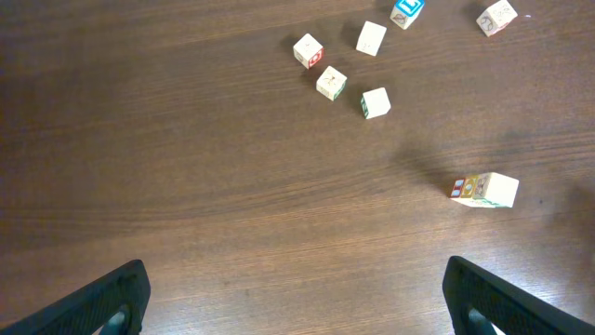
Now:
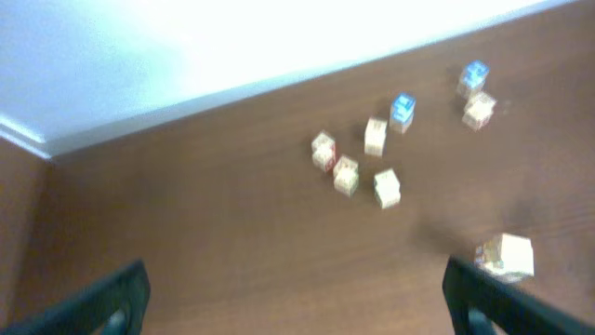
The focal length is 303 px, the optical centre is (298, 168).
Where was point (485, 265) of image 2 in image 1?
[464, 199]
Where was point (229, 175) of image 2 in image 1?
[189, 62]
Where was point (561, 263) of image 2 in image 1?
[532, 199]
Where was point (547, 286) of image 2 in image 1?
[511, 219]
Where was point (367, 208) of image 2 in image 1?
[350, 118]
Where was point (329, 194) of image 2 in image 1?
[309, 96]
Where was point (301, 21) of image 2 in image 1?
out of view
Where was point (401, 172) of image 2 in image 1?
[394, 83]
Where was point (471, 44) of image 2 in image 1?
out of view
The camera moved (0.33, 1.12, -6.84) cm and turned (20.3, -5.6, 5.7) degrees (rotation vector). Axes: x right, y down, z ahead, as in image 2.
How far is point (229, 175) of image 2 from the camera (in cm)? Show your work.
Same point in image 1: (189, 62)
Lens distortion: small
Without the rotation = (189, 62) rotated by (-20.3, 5.6, -5.7) degrees = (222, 184)
Disparity in y = 184 - 175 = 9 px, too small to triangulate
Depth ≈ 55.4 cm
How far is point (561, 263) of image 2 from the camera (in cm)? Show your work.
Same point in image 1: (532, 199)
Lens distortion: small
Without the rotation = (532, 199) rotated by (-20.3, 5.6, -5.7) degrees = (619, 294)
Disparity in x = 619 - 561 = 58 px
Pixels from centre = 619 - 298 = 321 px
Depth = (focal length × move right - pixels from centre × move ahead) / disparity = (303 × 0.33 - 321 × (-6.84)) / 58 = (99.99 - (-2195.64)) / 58 = 2295.63 / 58 = 39.6 cm
